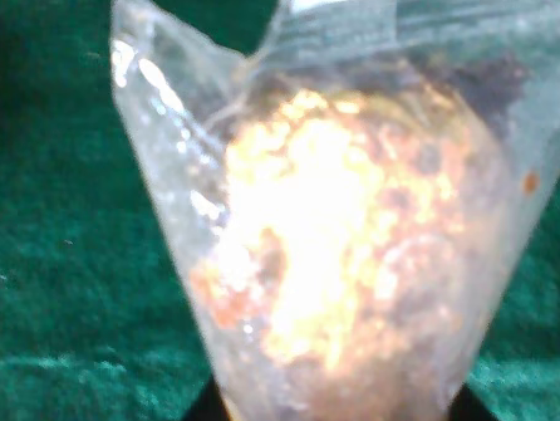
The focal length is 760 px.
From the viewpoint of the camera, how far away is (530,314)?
0.243 meters

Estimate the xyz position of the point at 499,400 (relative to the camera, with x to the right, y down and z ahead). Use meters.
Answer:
(0.074, 0.064, 0.261)

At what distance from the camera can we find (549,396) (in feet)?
0.837

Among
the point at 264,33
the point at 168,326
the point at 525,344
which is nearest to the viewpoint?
the point at 264,33

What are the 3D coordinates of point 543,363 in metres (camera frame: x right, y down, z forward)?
(0.086, 0.050, 0.250)

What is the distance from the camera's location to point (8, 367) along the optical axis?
31.2 cm

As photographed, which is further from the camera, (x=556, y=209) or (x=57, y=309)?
(x=57, y=309)

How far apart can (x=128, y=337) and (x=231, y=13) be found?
131mm

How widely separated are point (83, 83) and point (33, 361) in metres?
0.122

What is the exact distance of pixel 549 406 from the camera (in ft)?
0.842

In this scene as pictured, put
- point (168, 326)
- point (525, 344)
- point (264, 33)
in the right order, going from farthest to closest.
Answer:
point (168, 326) → point (525, 344) → point (264, 33)

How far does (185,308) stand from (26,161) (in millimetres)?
74

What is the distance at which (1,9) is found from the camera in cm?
24.0

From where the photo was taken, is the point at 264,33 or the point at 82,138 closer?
the point at 264,33

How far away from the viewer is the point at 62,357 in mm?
302

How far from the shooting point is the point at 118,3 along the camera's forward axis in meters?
0.229

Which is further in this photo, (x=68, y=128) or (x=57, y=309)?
(x=57, y=309)

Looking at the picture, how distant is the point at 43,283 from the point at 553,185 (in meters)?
0.182

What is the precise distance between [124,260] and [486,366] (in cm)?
12.9

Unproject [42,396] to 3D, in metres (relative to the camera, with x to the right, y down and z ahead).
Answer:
(-0.095, 0.075, 0.315)

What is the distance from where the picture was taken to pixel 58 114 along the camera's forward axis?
0.252 metres

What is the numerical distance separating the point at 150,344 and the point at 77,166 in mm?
73

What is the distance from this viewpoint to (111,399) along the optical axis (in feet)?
1.004
